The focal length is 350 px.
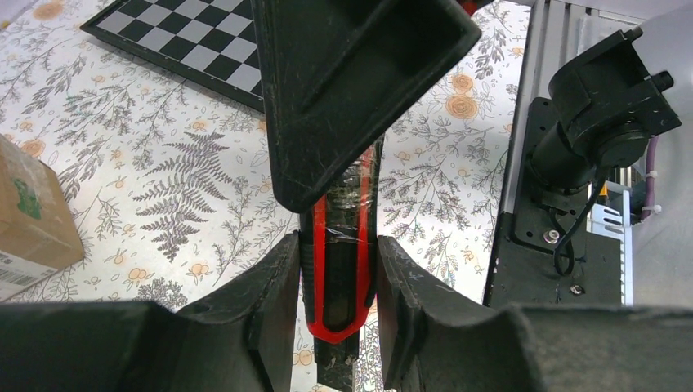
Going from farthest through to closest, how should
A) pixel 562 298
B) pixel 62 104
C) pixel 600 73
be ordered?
pixel 62 104 → pixel 562 298 → pixel 600 73

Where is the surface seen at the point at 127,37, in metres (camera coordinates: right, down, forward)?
(-0.290, -0.214, 0.457)

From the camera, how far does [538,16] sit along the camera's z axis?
0.514 metres

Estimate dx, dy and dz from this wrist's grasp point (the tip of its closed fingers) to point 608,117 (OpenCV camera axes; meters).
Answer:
(0.198, -0.081, 0.112)

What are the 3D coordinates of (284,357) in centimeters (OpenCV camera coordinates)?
(-1.7, 4.2, 9.3)

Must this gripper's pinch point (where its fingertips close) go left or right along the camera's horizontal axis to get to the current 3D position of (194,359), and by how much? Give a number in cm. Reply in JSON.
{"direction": "left", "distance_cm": 1.7}

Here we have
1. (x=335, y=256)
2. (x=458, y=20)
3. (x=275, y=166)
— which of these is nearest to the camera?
(x=458, y=20)

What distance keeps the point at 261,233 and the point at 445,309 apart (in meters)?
0.306

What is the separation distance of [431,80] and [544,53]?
482 mm

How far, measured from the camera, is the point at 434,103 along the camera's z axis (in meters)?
0.438

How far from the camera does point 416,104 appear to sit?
43.7 cm

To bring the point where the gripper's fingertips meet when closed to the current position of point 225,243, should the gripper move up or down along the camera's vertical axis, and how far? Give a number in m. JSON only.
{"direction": "down", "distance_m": 0.026}

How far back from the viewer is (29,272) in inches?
12.32

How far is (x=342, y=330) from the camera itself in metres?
0.144

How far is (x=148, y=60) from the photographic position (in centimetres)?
44.7

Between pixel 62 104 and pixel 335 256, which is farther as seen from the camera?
pixel 62 104

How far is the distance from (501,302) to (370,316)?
123 millimetres

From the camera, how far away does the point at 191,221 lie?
36.3 centimetres

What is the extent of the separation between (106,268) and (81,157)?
0.481 feet

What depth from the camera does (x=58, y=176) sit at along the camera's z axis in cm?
38.6

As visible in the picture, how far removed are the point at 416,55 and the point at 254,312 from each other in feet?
0.266

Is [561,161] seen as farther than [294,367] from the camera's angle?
Yes

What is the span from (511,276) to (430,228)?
0.090 m

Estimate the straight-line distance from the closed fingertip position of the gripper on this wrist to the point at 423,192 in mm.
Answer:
248

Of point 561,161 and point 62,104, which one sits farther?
point 62,104

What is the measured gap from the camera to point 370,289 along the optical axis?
5.71 inches

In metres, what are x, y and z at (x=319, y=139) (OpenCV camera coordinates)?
(-0.009, -0.019, 0.111)
